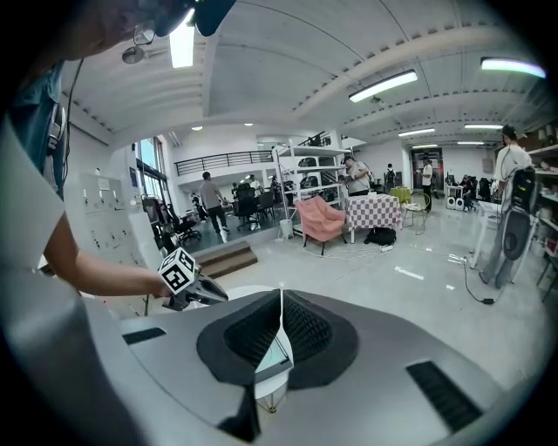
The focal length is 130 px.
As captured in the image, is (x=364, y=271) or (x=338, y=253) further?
(x=338, y=253)

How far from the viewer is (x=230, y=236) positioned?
347.4cm

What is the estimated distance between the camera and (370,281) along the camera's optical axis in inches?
56.31

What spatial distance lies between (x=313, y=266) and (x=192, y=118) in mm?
3855

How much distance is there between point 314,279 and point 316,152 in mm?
3237

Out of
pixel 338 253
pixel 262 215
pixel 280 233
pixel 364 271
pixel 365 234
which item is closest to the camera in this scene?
pixel 364 271

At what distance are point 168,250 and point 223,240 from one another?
1.837 m

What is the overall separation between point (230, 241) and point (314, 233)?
79.06 inches

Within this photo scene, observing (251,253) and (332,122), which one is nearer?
(251,253)

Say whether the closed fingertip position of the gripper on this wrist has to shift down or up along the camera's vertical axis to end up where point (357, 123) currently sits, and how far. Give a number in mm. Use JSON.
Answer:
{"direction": "up", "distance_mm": 3772}

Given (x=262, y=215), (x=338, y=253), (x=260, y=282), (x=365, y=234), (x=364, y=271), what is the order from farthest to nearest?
1. (x=262, y=215)
2. (x=365, y=234)
3. (x=338, y=253)
4. (x=260, y=282)
5. (x=364, y=271)

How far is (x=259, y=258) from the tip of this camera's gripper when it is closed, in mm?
2752

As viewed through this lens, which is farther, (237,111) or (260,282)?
(237,111)

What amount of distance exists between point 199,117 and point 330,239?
4.059 metres

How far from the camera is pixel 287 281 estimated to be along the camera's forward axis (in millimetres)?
1855

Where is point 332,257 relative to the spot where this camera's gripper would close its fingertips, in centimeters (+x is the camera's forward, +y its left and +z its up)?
(210.6, -95.7, -57.2)

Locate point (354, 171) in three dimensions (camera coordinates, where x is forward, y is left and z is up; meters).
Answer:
(2.968, -1.913, 1.310)

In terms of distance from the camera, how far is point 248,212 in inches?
155.79

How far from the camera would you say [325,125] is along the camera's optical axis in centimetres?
384.2

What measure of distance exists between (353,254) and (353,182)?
1933 mm

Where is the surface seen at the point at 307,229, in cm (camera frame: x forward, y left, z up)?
(261.0, -56.4, -14.3)

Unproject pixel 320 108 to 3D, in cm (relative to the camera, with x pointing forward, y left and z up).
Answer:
(297.3, -117.3, 326.2)

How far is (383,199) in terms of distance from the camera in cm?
203.7

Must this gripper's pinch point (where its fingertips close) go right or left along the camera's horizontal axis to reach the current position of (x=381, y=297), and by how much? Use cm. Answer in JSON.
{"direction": "right", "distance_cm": 116.0}

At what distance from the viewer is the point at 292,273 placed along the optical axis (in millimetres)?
2007

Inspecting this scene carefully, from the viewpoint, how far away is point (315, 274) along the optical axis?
186.7 cm

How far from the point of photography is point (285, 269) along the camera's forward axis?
2.166 m
